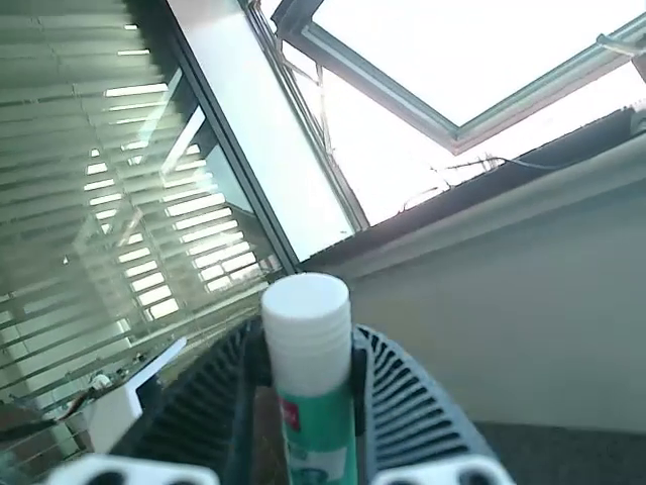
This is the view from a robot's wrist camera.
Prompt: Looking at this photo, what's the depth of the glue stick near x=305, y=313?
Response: Around 4 in.

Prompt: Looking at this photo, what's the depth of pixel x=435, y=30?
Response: Around 27 in.

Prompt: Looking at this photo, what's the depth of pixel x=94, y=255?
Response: Around 26 in.

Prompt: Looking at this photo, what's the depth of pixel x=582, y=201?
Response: Around 16 in.

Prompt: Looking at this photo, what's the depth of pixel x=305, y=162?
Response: Around 31 in.

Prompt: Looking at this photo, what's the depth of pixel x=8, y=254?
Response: Around 24 in.

